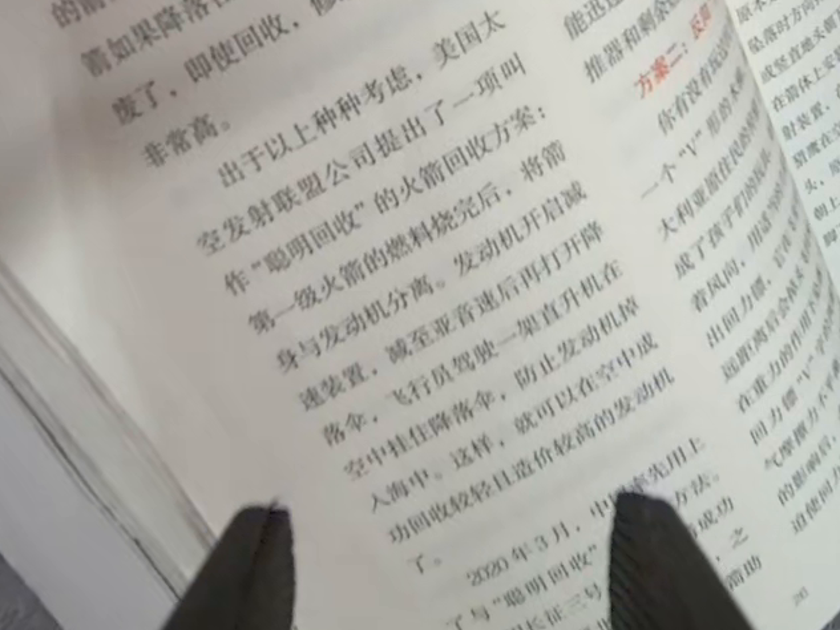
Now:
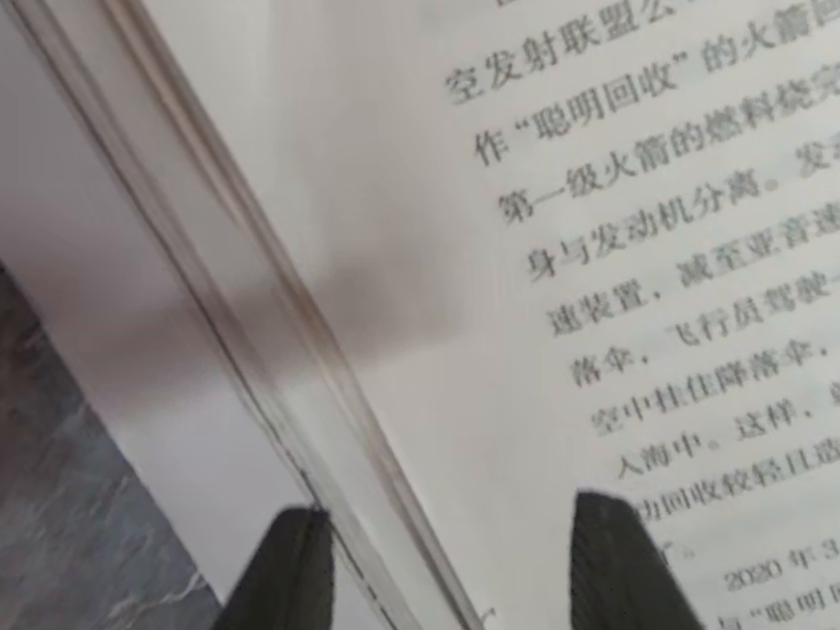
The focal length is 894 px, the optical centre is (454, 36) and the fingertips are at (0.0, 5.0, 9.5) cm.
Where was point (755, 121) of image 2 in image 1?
[420, 242]
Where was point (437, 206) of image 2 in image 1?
[205, 329]
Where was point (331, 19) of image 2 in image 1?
[110, 207]
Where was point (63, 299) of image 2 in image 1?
out of view
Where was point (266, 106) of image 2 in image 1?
[69, 274]
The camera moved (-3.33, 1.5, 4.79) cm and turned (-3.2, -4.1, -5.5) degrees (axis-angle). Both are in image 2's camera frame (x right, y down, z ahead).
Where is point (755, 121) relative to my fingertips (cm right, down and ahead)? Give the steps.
In image 1: (420, 242)
Lens distortion: small
With the camera's turn undone = (420, 242) rotated by (3.2, 4.1, 5.5) degrees = (467, 189)
Shift in x = 467 − 755 = -288 px
Pixels from centre = 467 − 454 = 13 px
Depth = (focal length × move right − pixels from centre × move ahead) / shift = (894 × (-3.33) − 13 × 4.79) / (-288) = (-2977.02 − 62.27) / (-288) = -3039.29 / (-288) = 10.6 cm
Right of the camera = (x − centre x) × depth / focal length = (755 − 454) × 10.6 / 894 = 3.6 cm
Down from the camera = (y − centre y) × depth / focal length = (121 − 36) × 10.6 / 894 = 1.0 cm
Offset = (right, down, depth) − fingertips = (3.6, 1.0, 10.6) − (0.0, 5.0, 9.5) = (3.6, -4.0, 1.1) cm
Would closing now pinch that exact spot? no
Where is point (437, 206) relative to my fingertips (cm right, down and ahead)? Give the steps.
In image 1: (205, 329)
Lens distortion: small
With the camera's turn undone = (205, 329) rotated by (3.2, 4.1, 5.5) degrees = (252, 249)
Shift in x = 252 − 437 = -185 px
Pixels from centre = 252 − 454 = -202 px
Depth = (focal length × move right − pixels from centre × move ahead) / shift = (894 × (-3.33) − (-202) × 4.79) / (-185) = (-2977.02 − (-967.58)) / (-185) = -2009.44 / (-185) = 10.9 cm
Right of the camera ≈ -0.2 cm
Down from the camera ≈ 1.9 cm
Offset = (right, down, depth) − fingertips = (-0.2, 1.9, 10.9) − (0.0, 5.0, 9.5) = (-0.2, -3.1, 1.4) cm
Would closing now pinch that exact spot? no
